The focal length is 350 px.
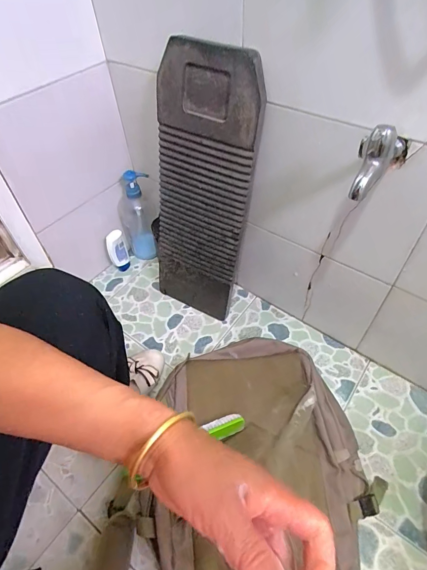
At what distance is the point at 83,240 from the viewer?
2.833 feet

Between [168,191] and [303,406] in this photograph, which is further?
[168,191]

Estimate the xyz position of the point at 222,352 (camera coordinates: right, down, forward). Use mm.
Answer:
(20, 148, 759)

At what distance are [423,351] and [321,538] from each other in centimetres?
56.9

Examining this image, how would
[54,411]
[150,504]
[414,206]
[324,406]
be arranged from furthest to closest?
[324,406]
[150,504]
[414,206]
[54,411]

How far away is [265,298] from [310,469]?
39.6 centimetres

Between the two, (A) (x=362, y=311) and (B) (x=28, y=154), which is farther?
(B) (x=28, y=154)

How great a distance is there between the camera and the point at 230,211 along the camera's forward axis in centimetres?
65.3

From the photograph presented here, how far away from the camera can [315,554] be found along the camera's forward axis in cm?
21.1

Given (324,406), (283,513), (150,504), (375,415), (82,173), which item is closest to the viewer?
(283,513)

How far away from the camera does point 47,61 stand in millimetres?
553

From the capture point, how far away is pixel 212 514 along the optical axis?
0.198 meters

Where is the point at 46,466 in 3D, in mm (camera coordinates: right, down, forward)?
(-312, 338, 653)

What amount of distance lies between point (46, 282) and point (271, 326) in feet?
1.882

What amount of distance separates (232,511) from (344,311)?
24.01 inches

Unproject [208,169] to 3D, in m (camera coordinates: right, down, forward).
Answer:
(-0.010, -0.210, 0.626)

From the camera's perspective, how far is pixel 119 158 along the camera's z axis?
114.1cm

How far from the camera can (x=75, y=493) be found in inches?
24.76

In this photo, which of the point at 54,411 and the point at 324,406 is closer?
the point at 54,411

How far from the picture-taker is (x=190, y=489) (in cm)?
20.6

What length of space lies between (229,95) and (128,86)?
0.361 m

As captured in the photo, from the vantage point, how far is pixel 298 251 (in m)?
0.696

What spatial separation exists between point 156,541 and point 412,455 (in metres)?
0.490
